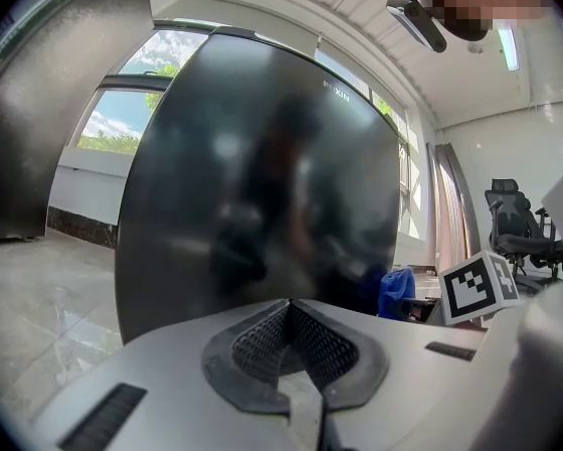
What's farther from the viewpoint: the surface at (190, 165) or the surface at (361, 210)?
The surface at (361, 210) is further.

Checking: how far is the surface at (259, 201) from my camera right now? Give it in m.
Approximately 0.152 metres.

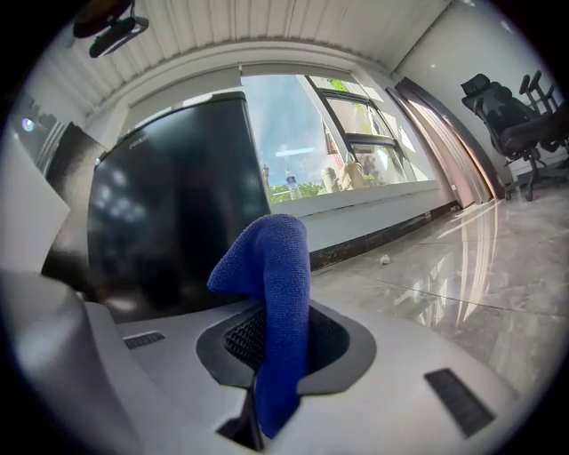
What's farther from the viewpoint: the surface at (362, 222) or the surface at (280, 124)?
The surface at (280, 124) is further.

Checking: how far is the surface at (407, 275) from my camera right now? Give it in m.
Approximately 0.310 metres.

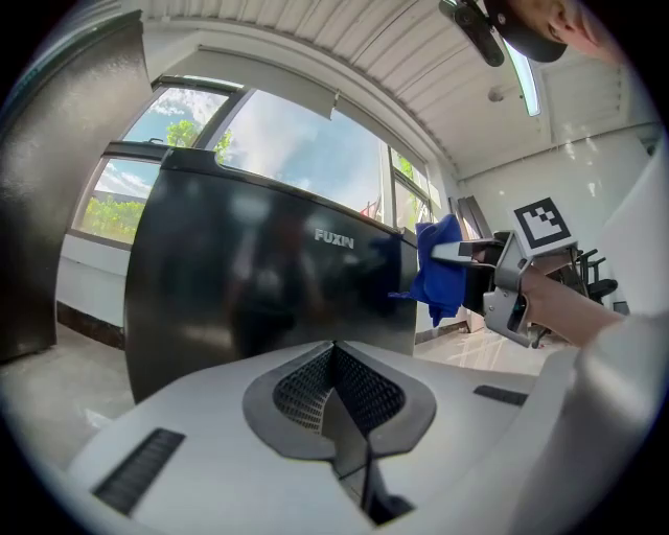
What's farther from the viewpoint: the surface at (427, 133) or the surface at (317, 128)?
The surface at (427, 133) is further.

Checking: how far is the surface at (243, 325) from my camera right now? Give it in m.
Approximately 0.128 metres.

